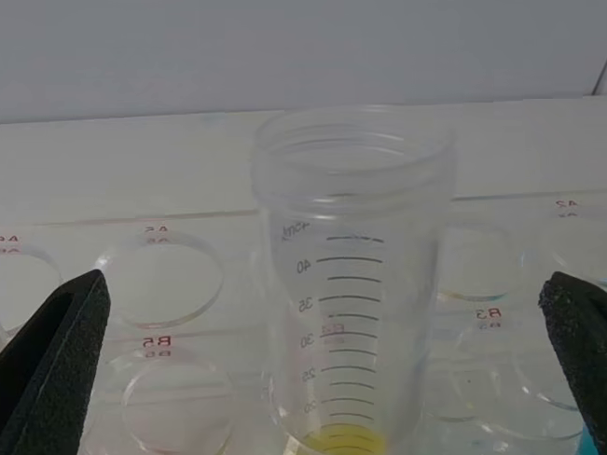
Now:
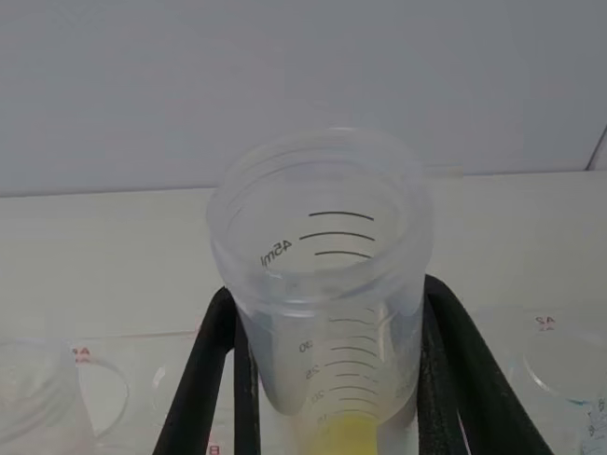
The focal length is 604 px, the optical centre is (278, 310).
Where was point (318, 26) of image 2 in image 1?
out of view
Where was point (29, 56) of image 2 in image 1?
out of view
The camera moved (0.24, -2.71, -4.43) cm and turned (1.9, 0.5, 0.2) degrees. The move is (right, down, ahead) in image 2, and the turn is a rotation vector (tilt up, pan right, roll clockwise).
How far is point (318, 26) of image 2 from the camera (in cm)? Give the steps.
In image 1: out of view, so can't triangulate
Depth by eye ≈ 27.9 cm
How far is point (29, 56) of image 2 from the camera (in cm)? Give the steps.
In image 1: out of view, so can't triangulate
Depth by eye ≈ 28.2 cm
